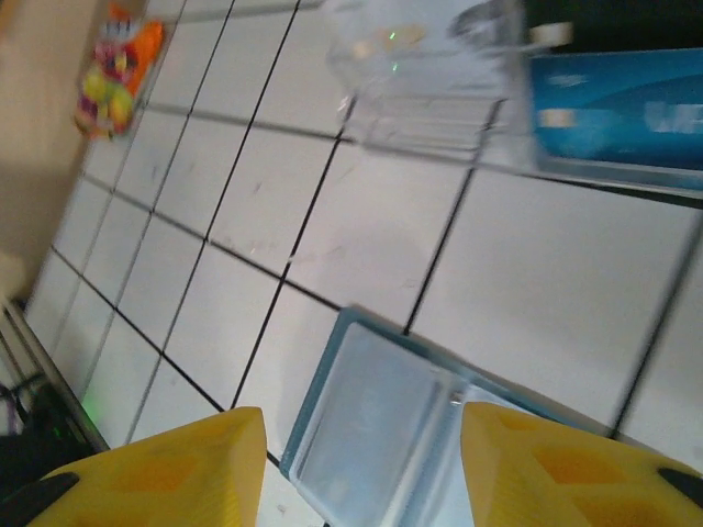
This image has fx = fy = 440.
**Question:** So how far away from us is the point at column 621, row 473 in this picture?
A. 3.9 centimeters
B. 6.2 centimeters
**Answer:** B

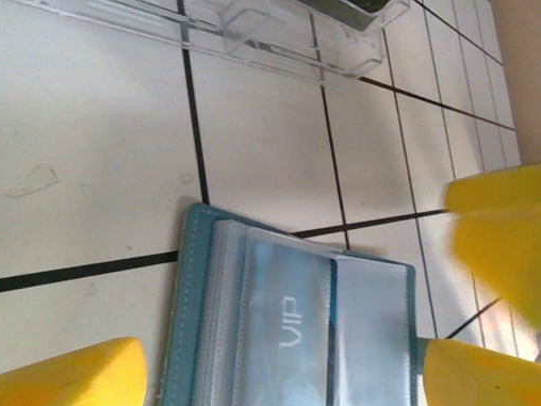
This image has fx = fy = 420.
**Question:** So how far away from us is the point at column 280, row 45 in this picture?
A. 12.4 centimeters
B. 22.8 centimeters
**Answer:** B

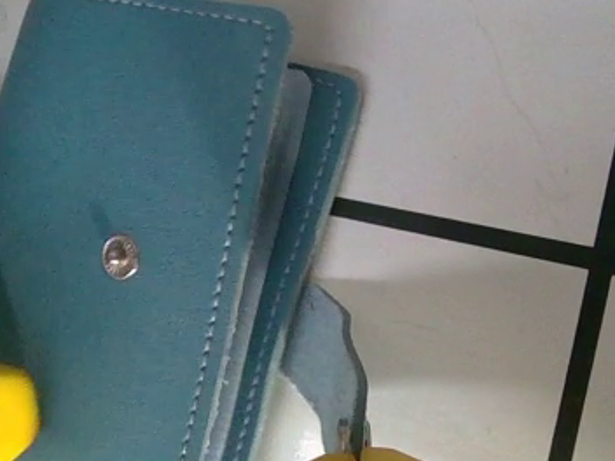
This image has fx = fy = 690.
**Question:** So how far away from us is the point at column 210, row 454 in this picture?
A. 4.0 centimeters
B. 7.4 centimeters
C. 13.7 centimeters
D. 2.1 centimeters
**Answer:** C

